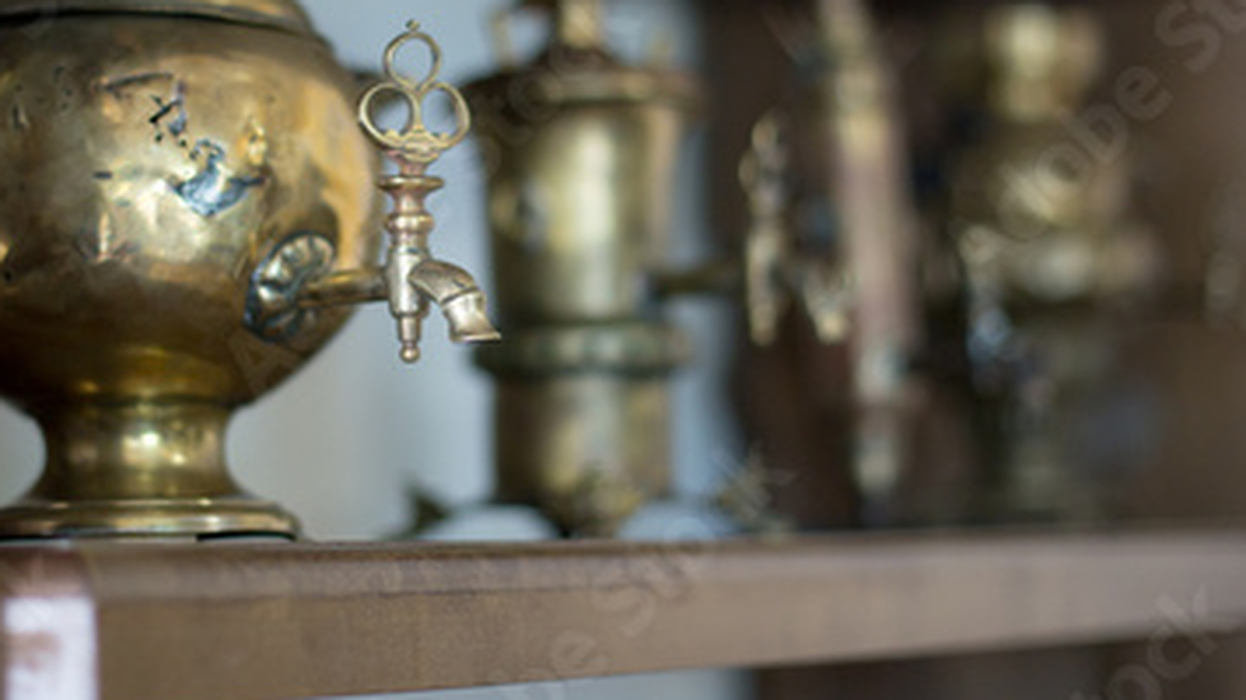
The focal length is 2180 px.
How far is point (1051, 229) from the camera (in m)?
1.269
